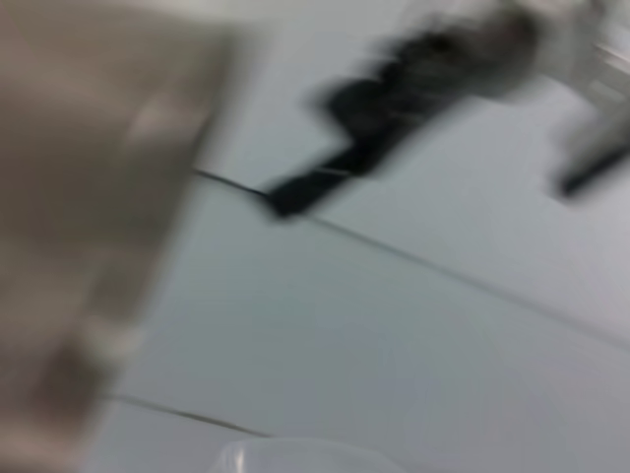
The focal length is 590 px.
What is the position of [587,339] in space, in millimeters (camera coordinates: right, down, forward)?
(402, 154, 912)

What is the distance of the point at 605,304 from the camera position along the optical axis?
3.167 ft

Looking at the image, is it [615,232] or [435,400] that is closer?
[435,400]

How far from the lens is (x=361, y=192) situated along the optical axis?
86.6 cm

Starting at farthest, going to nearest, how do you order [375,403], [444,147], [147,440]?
[444,147] > [375,403] > [147,440]

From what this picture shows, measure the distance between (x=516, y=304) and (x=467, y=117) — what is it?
1.006 ft

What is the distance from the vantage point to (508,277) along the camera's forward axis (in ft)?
3.09

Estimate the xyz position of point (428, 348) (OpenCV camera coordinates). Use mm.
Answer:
(134, 139, 750)

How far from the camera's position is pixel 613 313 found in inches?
38.40

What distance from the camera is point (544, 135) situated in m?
0.80

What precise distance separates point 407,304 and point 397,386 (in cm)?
15.6

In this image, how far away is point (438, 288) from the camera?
864 millimetres

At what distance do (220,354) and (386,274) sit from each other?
0.31 meters

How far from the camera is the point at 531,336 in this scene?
33.99 inches

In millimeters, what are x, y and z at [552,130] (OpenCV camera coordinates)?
(307, -143, 800)

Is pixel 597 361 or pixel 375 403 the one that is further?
pixel 597 361

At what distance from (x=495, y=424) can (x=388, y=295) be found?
8.25 inches

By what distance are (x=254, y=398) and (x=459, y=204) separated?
44.0 centimetres

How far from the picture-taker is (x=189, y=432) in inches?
21.06

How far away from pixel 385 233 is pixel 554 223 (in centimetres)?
24.8

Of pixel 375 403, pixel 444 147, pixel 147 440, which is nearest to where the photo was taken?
pixel 147 440

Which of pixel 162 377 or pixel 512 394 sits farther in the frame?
pixel 512 394

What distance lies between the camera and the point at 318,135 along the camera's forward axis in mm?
818
